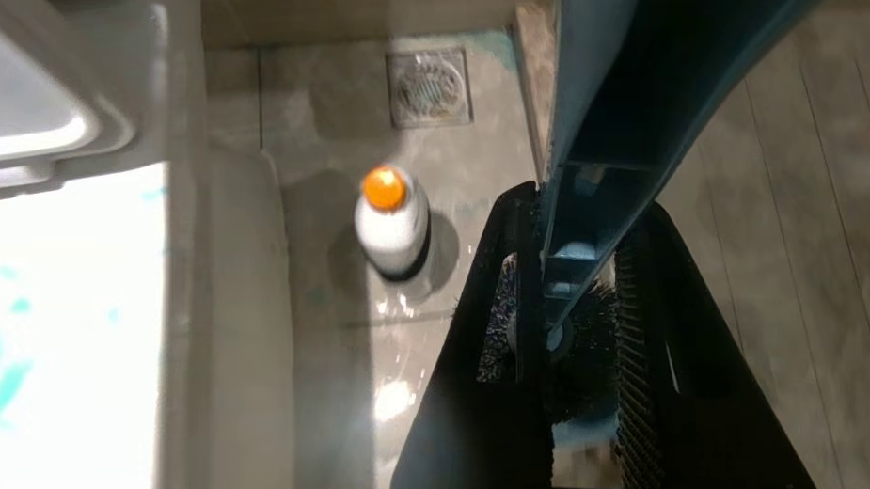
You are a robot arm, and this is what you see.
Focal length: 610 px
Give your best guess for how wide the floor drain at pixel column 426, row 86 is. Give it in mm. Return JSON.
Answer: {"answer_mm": 96}
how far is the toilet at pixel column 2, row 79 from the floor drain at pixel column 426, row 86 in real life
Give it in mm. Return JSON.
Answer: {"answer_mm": 539}
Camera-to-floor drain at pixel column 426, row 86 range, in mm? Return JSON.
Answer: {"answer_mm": 739}
